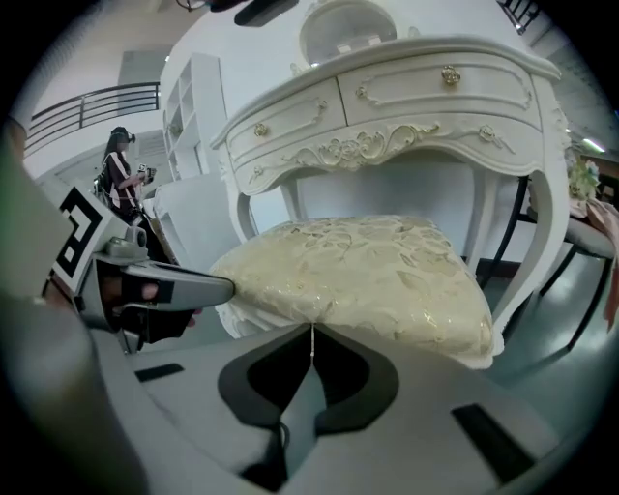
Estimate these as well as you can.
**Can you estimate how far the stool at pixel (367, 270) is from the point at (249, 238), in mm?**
Close to 547 millimeters.

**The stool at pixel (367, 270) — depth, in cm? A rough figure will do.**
Depth: 12 centimeters.

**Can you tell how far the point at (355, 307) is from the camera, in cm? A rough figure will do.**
Estimated at 10 centimeters.

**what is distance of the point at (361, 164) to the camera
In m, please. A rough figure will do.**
Its depth is about 0.25 meters.

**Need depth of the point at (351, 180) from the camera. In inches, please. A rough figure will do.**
Estimated at 27 inches.

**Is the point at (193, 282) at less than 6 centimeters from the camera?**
no

